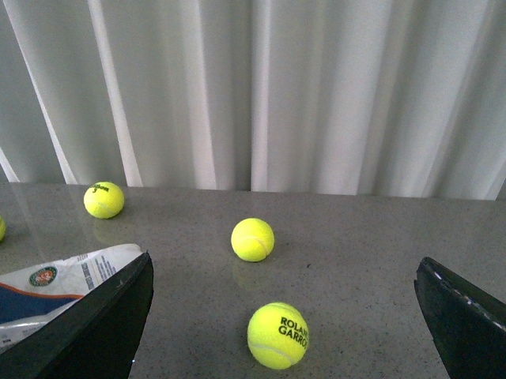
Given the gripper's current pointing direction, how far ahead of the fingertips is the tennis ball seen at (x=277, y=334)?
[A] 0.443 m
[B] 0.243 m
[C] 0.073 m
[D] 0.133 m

D

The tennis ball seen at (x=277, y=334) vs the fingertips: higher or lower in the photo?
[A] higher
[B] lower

B

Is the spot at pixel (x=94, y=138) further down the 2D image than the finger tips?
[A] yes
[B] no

B

